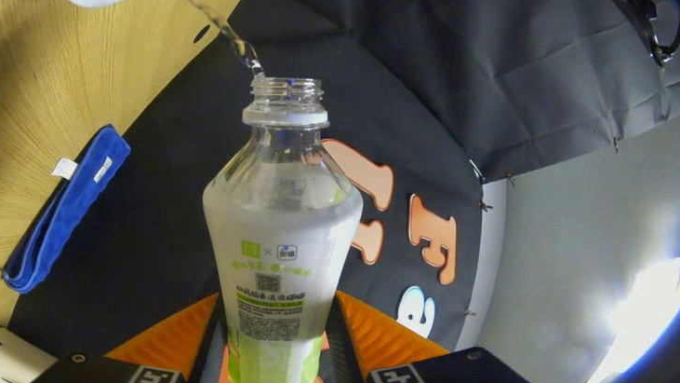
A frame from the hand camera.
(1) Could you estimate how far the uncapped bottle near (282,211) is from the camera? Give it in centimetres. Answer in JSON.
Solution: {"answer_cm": 8.3}
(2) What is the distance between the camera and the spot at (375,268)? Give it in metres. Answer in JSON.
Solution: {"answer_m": 0.711}
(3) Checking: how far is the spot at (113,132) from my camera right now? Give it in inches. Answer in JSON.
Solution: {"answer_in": 13.3}
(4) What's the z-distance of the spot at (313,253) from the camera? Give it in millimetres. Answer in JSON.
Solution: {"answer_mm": 90}
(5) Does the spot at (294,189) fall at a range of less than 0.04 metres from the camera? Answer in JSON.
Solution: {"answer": false}
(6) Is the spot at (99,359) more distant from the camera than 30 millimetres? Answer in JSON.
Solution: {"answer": true}
